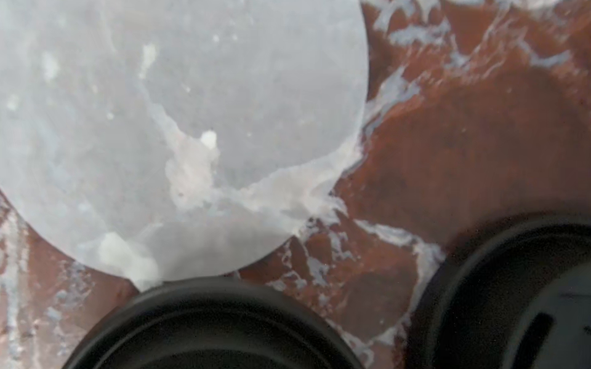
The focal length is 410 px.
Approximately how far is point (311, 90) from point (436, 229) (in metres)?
0.055

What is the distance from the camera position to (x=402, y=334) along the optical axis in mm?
133

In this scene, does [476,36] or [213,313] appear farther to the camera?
[476,36]

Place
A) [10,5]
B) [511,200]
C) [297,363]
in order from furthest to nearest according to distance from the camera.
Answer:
1. [511,200]
2. [10,5]
3. [297,363]

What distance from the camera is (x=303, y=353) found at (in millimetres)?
94

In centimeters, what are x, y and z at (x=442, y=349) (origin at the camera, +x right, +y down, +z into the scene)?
(4.0, 4.4, 12.8)

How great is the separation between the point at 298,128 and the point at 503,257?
6.9 cm

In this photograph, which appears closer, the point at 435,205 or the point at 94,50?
the point at 94,50

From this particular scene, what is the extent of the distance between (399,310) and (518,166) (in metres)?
0.056

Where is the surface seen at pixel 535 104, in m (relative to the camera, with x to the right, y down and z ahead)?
(0.072, -0.022, 0.148)

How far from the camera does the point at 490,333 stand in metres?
0.119

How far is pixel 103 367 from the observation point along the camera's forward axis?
86 mm

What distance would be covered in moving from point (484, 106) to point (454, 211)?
32 millimetres

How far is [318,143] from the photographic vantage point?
0.131m

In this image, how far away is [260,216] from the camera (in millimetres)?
125

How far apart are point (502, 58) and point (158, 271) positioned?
0.402 ft

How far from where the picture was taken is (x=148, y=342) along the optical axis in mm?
86

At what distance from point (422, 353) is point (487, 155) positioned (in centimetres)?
6.0

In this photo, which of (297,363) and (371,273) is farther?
(371,273)

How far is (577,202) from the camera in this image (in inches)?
5.87

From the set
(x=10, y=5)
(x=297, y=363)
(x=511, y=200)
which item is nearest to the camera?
(x=297, y=363)

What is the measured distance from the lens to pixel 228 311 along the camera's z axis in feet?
0.316

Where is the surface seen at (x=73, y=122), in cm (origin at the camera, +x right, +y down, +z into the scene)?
(-6.6, -1.7, 11.3)
